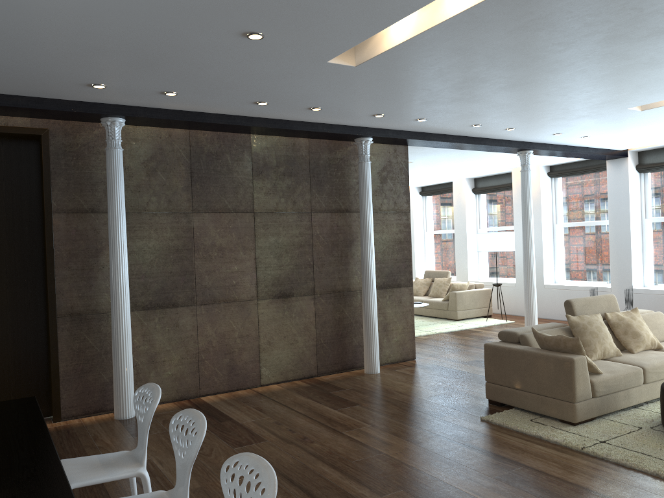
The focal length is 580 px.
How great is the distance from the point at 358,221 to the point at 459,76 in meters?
2.78

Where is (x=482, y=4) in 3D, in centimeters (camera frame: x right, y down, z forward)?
(89, -146, 343)

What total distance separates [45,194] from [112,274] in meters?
0.98

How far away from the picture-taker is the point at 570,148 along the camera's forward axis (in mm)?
8904

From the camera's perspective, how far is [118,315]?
217 inches

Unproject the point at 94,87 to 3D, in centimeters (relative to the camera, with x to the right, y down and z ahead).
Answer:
(-199, -135, 480)

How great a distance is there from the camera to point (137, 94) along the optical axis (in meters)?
5.12

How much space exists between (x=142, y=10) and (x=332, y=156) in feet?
13.1

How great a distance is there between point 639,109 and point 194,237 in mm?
5221

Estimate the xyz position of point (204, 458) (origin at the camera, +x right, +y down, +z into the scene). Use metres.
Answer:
(-0.98, 1.60, 4.41)

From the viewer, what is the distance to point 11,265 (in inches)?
218

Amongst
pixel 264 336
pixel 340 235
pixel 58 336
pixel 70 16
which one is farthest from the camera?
pixel 340 235

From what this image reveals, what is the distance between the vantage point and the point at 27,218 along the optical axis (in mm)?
5604

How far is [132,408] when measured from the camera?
558 cm

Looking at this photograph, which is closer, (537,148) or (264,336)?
(264,336)

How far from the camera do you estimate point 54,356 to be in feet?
18.0

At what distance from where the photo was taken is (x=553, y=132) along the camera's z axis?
25.4ft

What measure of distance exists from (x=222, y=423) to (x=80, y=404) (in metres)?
1.50

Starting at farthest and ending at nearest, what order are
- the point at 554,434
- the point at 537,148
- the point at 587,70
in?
the point at 537,148, the point at 587,70, the point at 554,434

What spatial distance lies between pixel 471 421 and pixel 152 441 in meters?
2.76

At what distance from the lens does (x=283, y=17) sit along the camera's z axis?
3509mm

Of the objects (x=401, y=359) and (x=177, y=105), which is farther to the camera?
(x=401, y=359)

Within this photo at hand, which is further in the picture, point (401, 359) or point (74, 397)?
point (401, 359)
